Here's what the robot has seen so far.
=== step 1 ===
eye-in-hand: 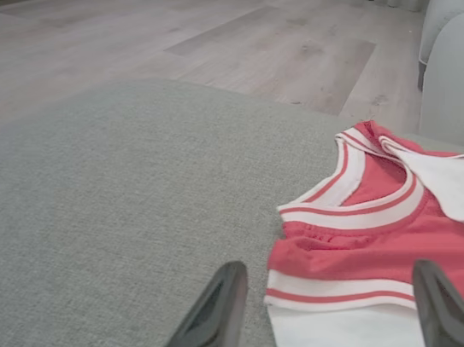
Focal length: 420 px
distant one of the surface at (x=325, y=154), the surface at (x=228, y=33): surface at (x=228, y=33)
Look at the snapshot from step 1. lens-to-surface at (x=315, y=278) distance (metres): 0.209
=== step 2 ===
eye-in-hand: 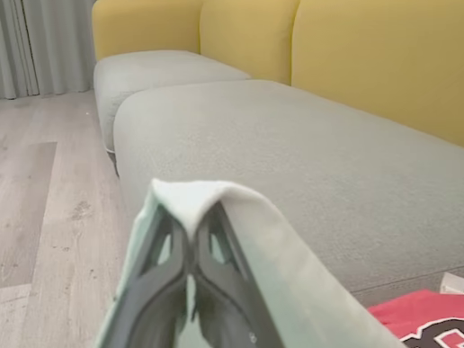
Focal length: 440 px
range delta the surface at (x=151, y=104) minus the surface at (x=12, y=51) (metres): -1.934
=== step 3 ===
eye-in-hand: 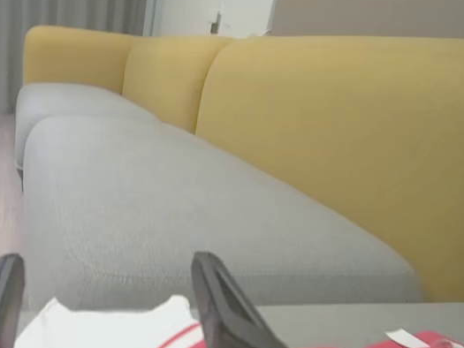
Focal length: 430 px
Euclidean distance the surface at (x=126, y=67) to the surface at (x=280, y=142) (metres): 1.724
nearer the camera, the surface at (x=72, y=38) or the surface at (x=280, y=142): surface at (x=280, y=142)
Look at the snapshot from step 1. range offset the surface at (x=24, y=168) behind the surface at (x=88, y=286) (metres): 0.099
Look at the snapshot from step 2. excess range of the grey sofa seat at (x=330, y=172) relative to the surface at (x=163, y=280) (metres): 0.557
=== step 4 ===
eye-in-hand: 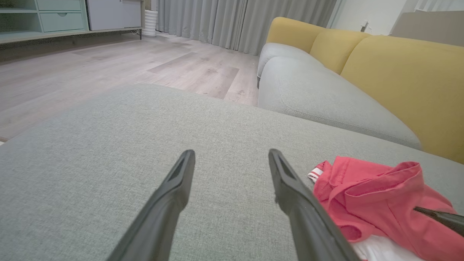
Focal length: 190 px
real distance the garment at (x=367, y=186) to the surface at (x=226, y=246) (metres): 0.156
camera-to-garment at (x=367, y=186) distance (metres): 0.186
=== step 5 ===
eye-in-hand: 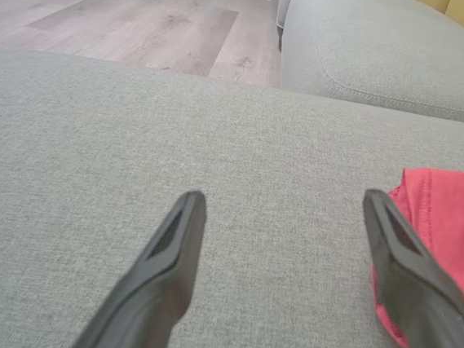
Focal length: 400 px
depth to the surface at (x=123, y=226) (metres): 0.236
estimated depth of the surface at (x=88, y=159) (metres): 0.285
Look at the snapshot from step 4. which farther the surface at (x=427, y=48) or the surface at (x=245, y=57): surface at (x=245, y=57)
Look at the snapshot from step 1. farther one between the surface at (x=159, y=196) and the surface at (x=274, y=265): surface at (x=159, y=196)
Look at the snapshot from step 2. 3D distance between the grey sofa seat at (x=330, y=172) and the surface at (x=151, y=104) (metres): 0.652
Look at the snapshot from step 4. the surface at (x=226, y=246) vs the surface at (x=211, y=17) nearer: surface at (x=226, y=246)
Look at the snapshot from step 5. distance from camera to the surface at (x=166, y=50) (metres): 1.580
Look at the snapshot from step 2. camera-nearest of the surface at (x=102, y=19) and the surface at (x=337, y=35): surface at (x=337, y=35)
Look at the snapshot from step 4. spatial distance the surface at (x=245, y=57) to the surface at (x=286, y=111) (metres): 2.805
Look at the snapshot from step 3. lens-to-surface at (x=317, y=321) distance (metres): 0.420
